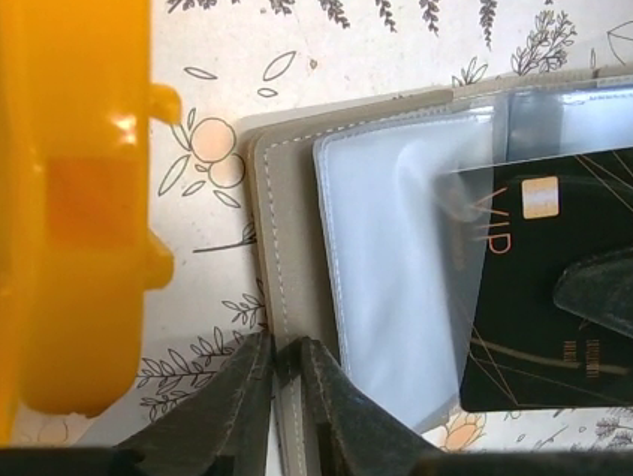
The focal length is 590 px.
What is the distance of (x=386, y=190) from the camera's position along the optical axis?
146mm

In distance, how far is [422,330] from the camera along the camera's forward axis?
164mm

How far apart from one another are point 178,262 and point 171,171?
0.021 meters

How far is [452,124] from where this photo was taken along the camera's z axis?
15.1 cm

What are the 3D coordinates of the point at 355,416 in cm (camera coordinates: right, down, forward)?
(0.6, 2.8, 9.0)

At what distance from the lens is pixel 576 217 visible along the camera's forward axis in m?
0.156

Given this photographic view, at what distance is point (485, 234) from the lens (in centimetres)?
16.2

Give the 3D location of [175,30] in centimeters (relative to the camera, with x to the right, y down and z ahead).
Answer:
(-2.8, -4.1, 11.9)

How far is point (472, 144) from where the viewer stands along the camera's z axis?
0.511 feet

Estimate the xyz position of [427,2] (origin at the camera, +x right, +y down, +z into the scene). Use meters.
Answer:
(0.026, -0.056, 0.145)

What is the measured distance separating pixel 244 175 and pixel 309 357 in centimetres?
4.3

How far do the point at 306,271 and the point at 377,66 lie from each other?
0.170 feet

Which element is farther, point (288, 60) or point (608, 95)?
point (608, 95)

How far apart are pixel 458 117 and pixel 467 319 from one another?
0.189 feet

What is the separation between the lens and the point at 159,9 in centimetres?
11.6

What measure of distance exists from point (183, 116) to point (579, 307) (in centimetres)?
11.3

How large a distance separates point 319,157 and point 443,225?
43 millimetres

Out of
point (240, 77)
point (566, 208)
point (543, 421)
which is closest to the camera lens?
point (240, 77)

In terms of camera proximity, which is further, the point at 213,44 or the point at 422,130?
the point at 422,130

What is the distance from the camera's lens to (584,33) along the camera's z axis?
173mm

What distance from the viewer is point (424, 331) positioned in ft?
0.538

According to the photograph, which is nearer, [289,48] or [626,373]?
[289,48]

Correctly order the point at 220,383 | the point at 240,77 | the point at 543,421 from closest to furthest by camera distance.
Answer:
1. the point at 220,383
2. the point at 240,77
3. the point at 543,421
